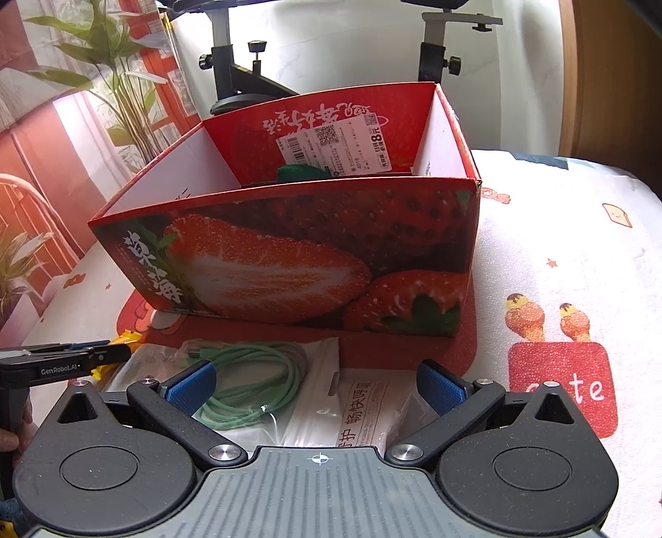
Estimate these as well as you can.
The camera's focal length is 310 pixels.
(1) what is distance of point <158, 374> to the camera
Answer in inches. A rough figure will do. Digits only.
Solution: 9
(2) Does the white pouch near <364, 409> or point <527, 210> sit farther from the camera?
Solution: point <527, 210>
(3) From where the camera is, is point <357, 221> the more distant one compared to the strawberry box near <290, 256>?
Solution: no
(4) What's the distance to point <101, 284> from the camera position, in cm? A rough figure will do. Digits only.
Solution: 38
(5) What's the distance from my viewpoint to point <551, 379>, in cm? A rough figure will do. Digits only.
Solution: 16
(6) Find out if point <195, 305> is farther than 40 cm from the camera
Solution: no
